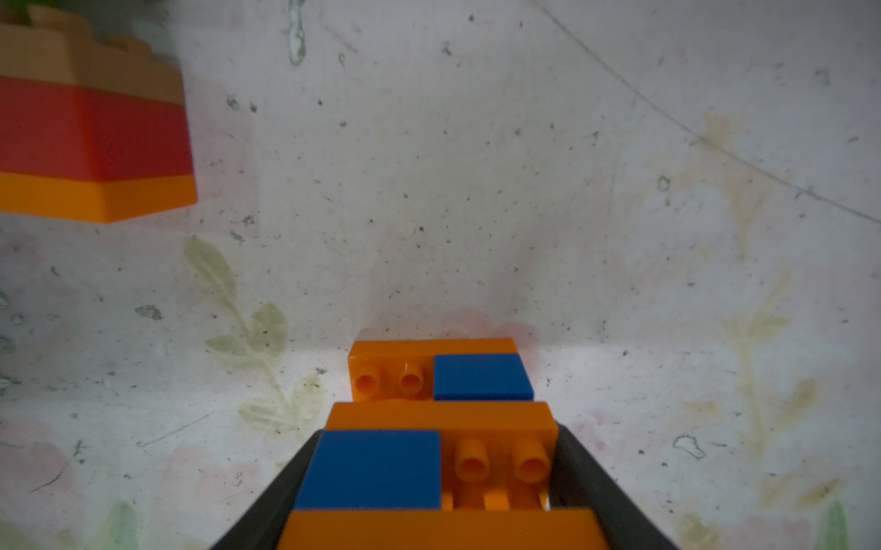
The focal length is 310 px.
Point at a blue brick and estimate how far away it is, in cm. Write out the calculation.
Pixel: (371, 468)
Endpoints: (307, 470), (440, 469)
Span in the image = √((440 − 307)² + (470 − 469)²) = 133 px
Real span ≈ 3.1 cm
Distance = focal length × real span / span in the image = 310 × 3.1 / 133 = 7.2 cm
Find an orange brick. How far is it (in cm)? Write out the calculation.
Pixel: (515, 530)
Endpoints: (284, 529), (600, 529)
Span in the image = 600 − 284 = 316 px
Real span ≈ 6.3 cm
Distance = focal length × real span / span in the image = 310 × 6.3 / 316 = 6.2 cm
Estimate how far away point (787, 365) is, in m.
0.126
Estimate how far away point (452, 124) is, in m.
0.098
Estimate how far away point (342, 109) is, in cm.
9.7
